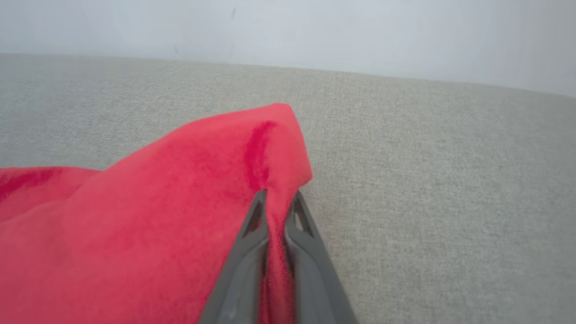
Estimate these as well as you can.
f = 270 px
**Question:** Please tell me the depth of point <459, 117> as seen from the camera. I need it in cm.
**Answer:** Around 23.7cm

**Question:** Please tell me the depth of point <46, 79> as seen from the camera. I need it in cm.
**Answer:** Around 28.7cm

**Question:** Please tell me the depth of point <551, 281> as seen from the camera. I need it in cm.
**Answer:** Around 13.2cm

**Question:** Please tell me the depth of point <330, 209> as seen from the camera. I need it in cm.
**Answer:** Around 16.2cm

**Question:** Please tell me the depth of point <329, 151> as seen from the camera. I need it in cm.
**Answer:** Around 19.9cm

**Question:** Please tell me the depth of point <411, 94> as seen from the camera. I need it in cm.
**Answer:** Around 26.5cm

